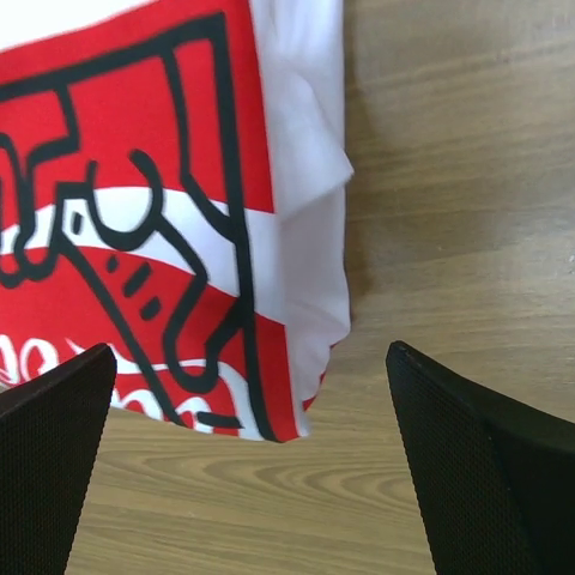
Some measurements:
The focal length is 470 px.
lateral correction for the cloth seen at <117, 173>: Left
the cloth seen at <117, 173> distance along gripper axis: 7 centimetres
